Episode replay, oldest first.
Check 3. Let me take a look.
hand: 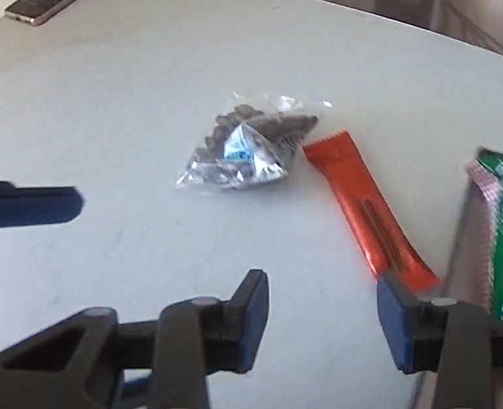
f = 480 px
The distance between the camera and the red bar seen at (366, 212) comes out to 0.261 metres.
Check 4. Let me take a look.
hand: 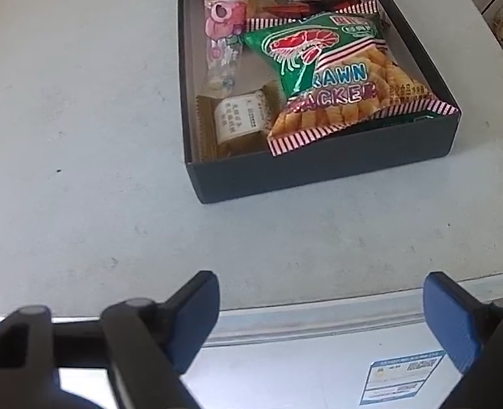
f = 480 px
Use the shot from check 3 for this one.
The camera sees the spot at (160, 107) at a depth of 0.350 metres.
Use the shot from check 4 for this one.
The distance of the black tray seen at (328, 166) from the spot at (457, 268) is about 0.101 metres.
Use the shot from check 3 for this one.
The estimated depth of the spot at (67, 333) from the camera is 0.081 metres.
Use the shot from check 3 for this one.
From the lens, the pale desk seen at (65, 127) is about 0.347 metres away.
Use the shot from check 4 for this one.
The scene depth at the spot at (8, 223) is 0.320 metres.
